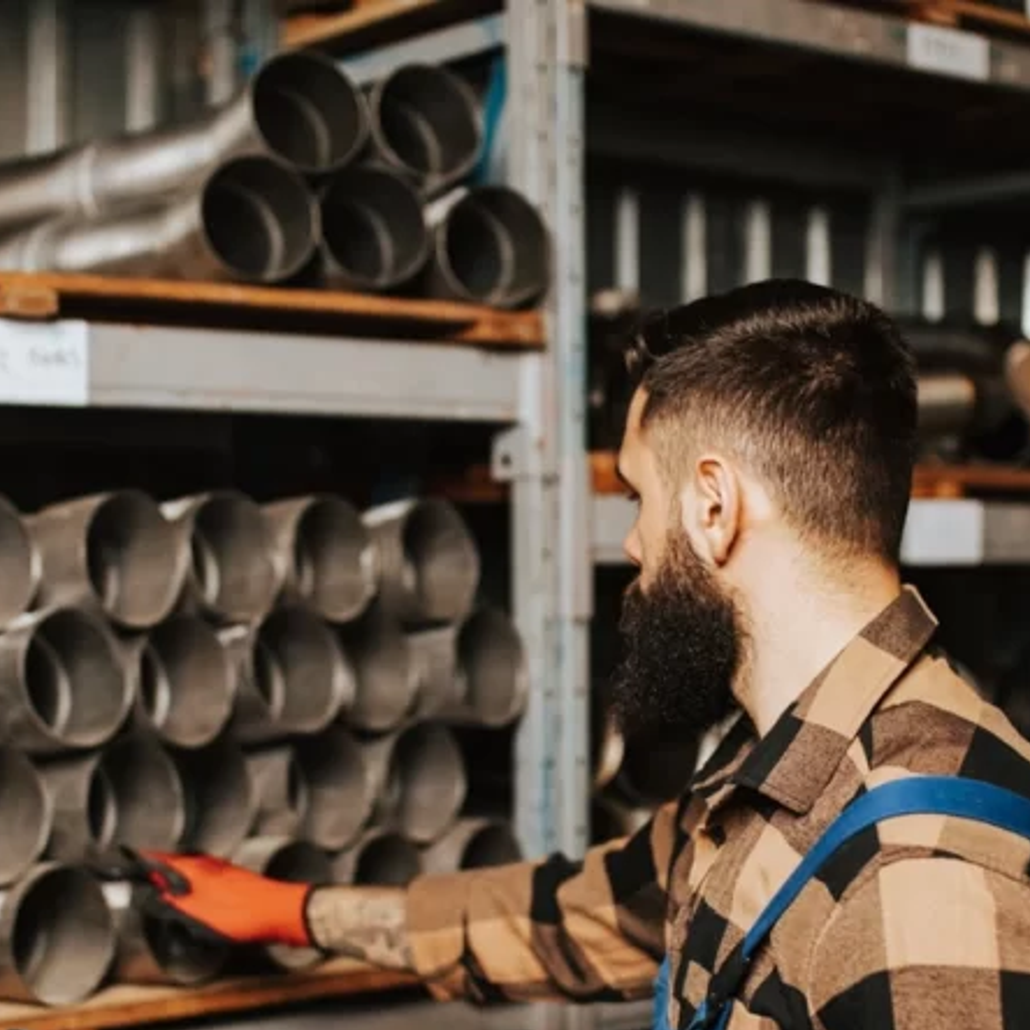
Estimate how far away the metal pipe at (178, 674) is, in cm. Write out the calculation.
Opposite edges: (184, 614), (184, 749)
Physical size ≈ 14.8 cm
Size in the image = 749 - 614 = 135 px
Focal length ≈ 2200 px
Depth = focal length · physical size / size in the image = 2200 · 14.8 / 135 = 241.2 cm
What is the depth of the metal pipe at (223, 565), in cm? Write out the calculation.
Opposite edges: (223, 491), (223, 625)
Physical size ≈ 15.0 cm
Size in the image = 625 - 491 = 134 px
Depth = focal length · physical size / size in the image = 2200 · 15.0 / 134 = 246.3 cm
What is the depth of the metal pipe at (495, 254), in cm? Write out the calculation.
Opposite edges: (487, 183), (487, 307)
Physical size ≈ 14.2 cm
Size in the image = 307 - 183 = 124 px
Depth = focal length · physical size / size in the image = 2200 · 14.2 / 124 = 251.9 cm
